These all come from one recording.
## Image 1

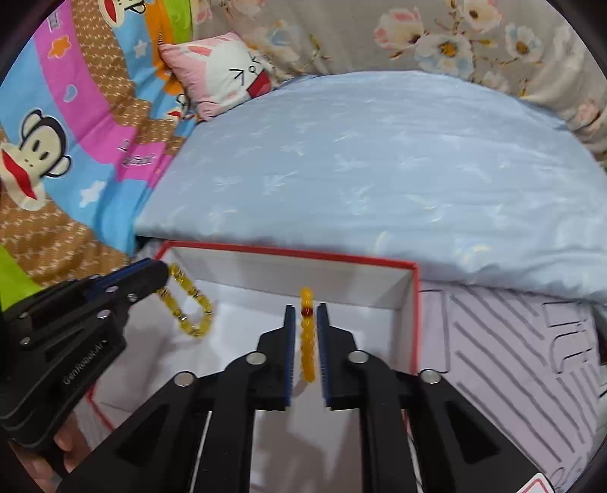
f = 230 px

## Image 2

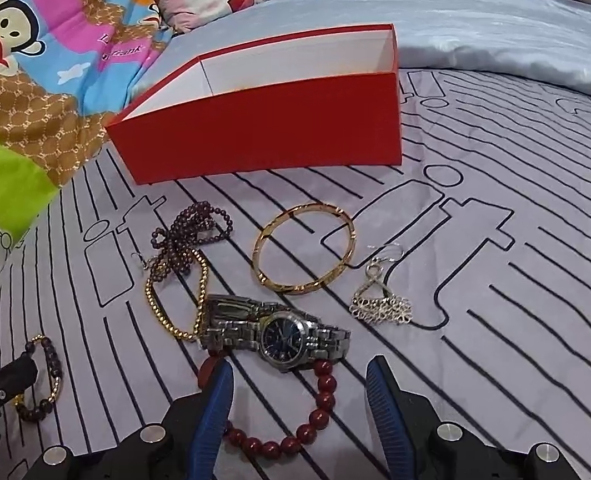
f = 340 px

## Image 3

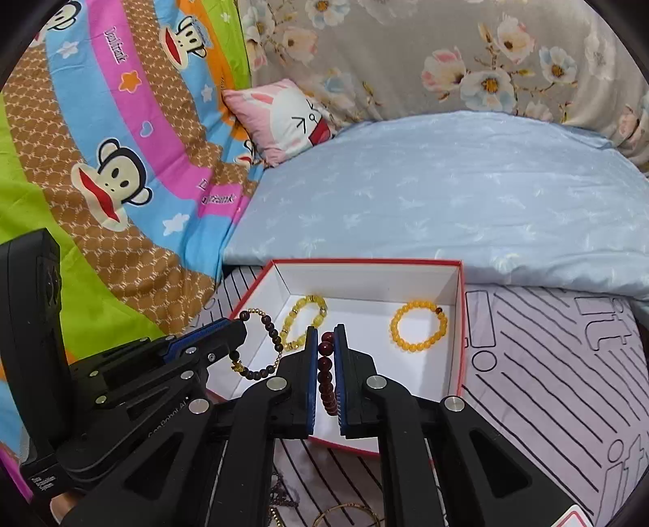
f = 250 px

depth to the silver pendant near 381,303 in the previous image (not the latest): 0.152m
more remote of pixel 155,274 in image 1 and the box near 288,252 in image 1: the box near 288,252 in image 1
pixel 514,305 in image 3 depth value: 0.225m
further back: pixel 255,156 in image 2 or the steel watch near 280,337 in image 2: pixel 255,156 in image 2
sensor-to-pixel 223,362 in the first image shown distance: 0.186m
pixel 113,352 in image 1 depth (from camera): 0.064m
